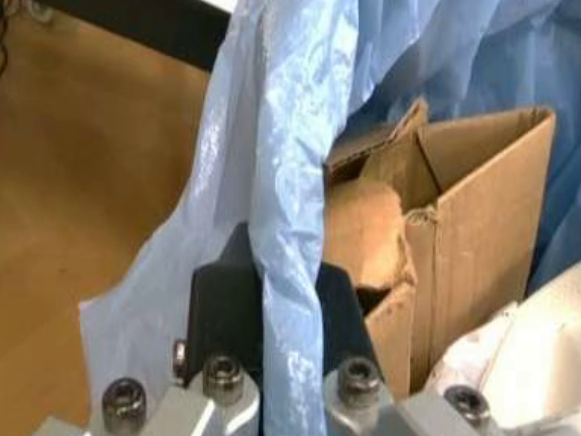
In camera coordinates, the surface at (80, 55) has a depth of 128.9 centimeters.
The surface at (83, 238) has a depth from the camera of 104.0 centimeters.
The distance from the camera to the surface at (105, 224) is 108.5 centimeters.
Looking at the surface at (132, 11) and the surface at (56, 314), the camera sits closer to the surface at (132, 11).
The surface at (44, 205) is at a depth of 102.8 centimeters.
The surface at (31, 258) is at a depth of 95.4 centimeters.
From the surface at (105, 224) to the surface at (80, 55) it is 42.8 centimeters.
